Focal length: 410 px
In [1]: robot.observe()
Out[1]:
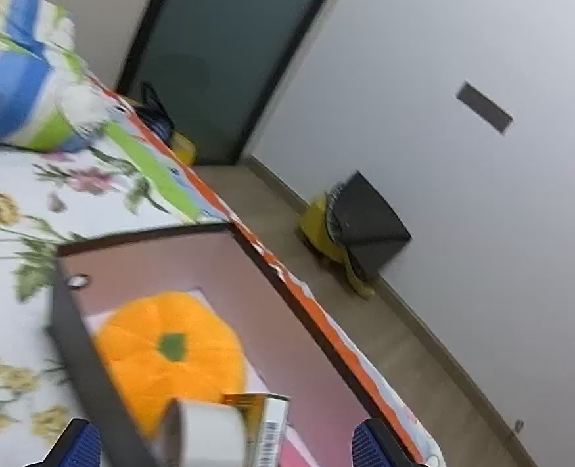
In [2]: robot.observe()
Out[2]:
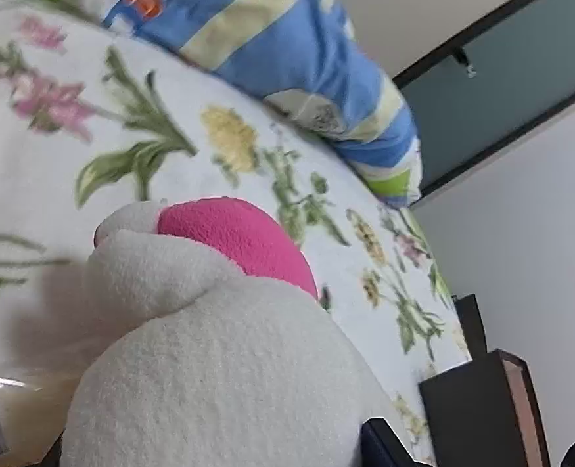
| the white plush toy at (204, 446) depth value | 0.3 feet |
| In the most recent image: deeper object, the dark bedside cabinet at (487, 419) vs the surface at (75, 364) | the dark bedside cabinet at (487, 419) |
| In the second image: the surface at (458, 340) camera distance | 2.2 feet |
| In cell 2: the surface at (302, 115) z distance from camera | 1.8 feet |
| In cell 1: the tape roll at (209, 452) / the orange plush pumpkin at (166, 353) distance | 0.4 feet |
